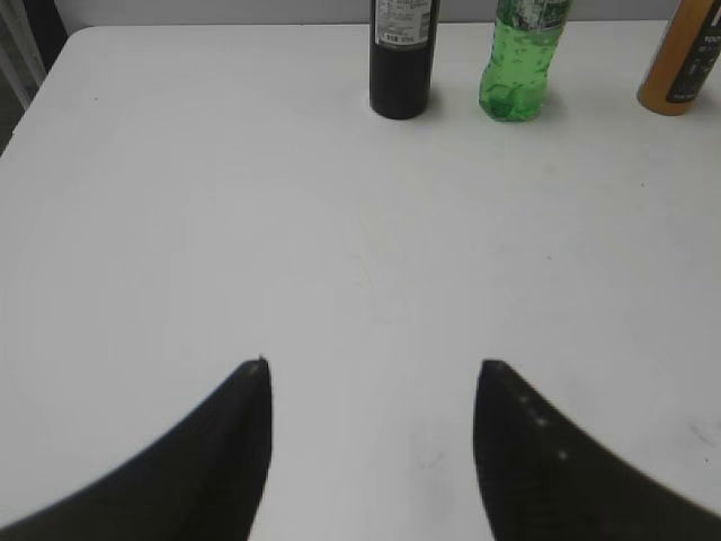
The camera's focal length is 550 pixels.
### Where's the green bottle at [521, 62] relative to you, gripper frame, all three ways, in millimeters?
right by 136 millimeters, up by 52 millimeters, forward by 418 millimeters

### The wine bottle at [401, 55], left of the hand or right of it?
right

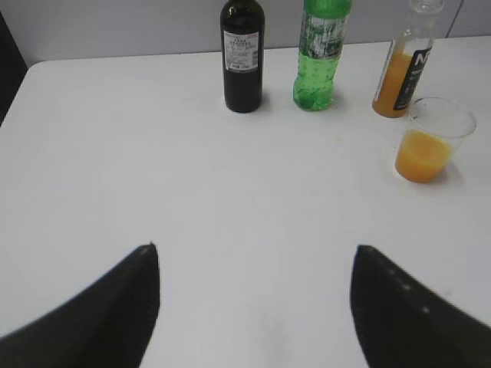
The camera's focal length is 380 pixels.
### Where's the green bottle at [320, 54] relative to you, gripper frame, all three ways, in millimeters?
right by 95 millimeters, up by 37 millimeters, forward by 433 millimeters

